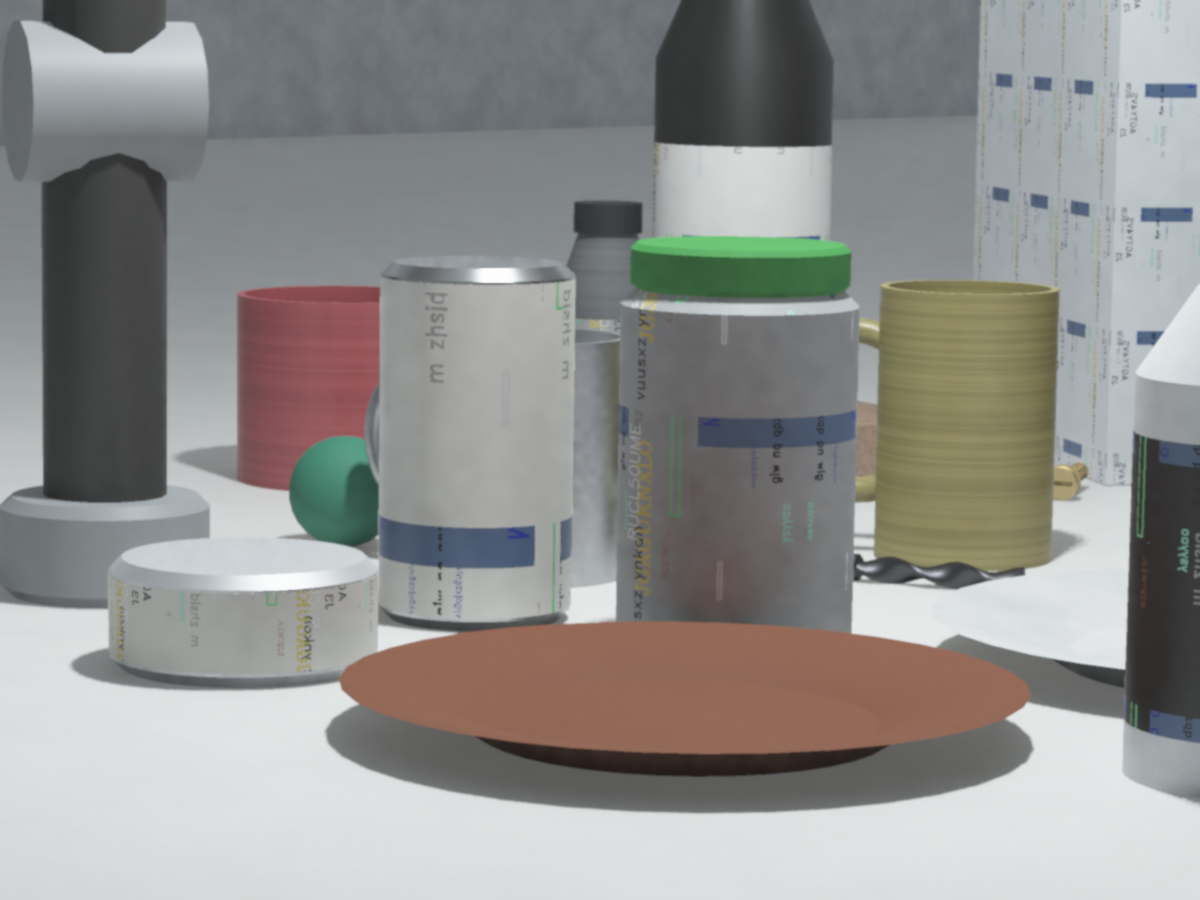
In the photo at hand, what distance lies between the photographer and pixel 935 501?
4.452 ft

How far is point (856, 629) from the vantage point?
4.037ft

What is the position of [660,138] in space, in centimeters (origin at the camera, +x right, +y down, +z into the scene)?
(2.6, -13.2, 153.2)

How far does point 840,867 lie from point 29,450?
0.84 metres

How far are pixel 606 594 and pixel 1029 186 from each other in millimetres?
476

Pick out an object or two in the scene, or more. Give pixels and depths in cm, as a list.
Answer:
- bolt [1068, 480]: 154.7 cm
- can [476, 441]: 120.3 cm

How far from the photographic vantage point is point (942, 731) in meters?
0.99

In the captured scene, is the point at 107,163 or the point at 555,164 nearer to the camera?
the point at 107,163

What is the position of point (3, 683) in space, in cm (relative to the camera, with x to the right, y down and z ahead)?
(-18.4, 7.2, 111.4)

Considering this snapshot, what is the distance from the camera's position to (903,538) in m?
1.37

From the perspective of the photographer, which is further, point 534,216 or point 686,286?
point 534,216

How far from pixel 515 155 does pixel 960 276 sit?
193.3 centimetres

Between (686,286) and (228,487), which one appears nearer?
(686,286)

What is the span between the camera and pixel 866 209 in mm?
3607

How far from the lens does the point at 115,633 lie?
3.708 ft

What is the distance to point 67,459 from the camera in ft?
4.13

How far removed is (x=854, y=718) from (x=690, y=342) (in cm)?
15.0

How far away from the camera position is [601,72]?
18.448ft
